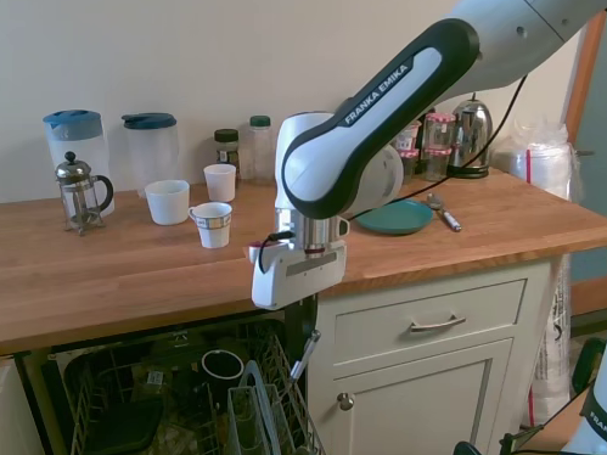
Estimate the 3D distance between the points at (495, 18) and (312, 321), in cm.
45.8
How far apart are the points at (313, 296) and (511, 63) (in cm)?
40.1
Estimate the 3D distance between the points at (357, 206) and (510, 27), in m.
0.237
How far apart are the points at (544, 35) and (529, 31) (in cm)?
1.7
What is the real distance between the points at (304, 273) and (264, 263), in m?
0.080
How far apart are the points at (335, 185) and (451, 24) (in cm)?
19.3
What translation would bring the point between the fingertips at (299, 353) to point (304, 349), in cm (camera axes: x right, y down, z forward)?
0.7, -0.5, 0.1
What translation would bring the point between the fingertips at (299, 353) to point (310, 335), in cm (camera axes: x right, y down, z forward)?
1.6, -2.7, 0.0
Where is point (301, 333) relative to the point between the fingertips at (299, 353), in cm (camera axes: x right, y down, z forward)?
0.1, -3.4, -2.4
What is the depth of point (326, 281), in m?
0.731
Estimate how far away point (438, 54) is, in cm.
46.7
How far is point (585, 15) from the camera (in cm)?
46.1
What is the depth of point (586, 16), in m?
0.464
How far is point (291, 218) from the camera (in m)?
0.655
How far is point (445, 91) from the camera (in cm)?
48.1
